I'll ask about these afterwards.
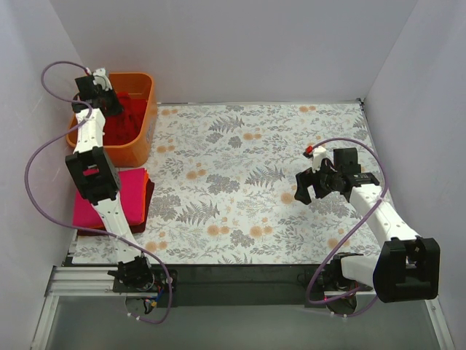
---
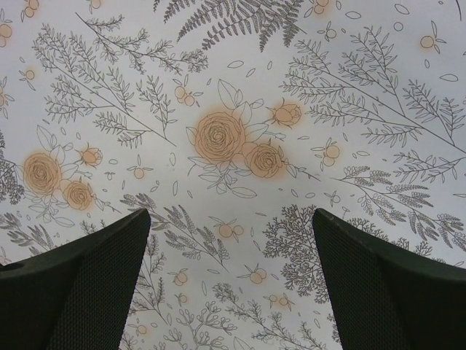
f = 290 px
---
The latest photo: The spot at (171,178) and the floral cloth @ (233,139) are 6.3 cm apart.
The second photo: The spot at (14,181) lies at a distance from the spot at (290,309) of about 28.0 cm.
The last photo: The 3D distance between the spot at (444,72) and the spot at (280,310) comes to 21.9 cm.
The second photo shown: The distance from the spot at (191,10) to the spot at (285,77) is 8.9 cm.
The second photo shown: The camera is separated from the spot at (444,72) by 19.7 cm.
